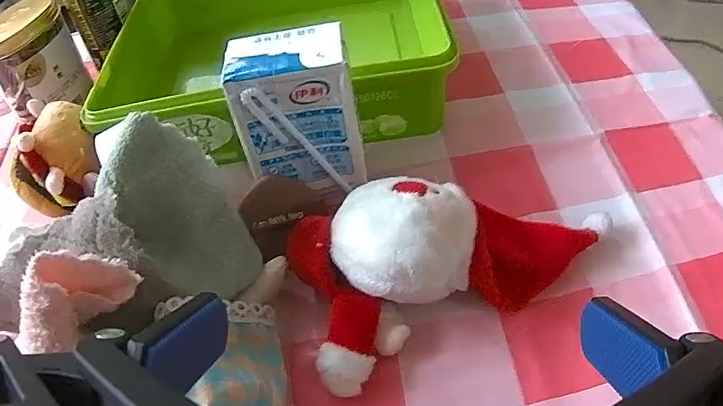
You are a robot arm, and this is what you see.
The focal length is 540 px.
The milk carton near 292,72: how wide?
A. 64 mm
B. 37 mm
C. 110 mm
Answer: A.
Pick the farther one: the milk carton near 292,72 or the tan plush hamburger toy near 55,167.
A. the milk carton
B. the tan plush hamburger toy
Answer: B.
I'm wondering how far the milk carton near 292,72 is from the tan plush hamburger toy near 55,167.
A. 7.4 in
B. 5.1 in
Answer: A.
